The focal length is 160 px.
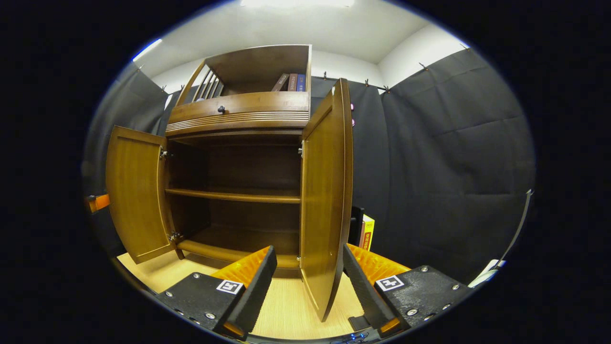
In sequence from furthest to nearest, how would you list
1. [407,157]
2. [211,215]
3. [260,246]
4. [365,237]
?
1. [407,157]
2. [211,215]
3. [260,246]
4. [365,237]

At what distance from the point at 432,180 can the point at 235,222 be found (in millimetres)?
1213

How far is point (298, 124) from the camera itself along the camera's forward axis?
0.446 m

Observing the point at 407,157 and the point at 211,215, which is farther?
the point at 407,157

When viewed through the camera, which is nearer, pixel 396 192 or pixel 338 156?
pixel 338 156

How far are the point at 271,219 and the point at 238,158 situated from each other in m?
0.428

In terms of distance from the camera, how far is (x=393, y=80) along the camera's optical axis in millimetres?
1343

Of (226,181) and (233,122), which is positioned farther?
(226,181)

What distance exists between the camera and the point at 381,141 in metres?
1.017

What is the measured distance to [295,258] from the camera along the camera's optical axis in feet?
1.652

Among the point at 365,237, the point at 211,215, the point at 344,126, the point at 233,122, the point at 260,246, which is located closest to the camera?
the point at 344,126

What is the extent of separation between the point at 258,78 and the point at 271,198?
0.889 m

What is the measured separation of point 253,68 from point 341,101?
0.868 metres

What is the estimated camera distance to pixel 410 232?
78.0 centimetres

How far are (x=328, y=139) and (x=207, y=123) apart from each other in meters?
0.459

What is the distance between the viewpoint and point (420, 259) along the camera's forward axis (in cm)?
62.3

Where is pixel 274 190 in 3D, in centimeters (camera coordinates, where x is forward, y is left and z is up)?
(79.8, 17.0, -9.1)

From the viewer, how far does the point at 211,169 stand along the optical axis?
2.560 ft

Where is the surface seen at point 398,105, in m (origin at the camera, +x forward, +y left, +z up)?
(0.937, -0.732, 0.629)

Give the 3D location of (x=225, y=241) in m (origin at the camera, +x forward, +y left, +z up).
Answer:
(0.614, 0.401, -0.368)

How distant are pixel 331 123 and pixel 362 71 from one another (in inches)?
80.51

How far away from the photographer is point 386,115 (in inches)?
41.98

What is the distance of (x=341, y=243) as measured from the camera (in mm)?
158
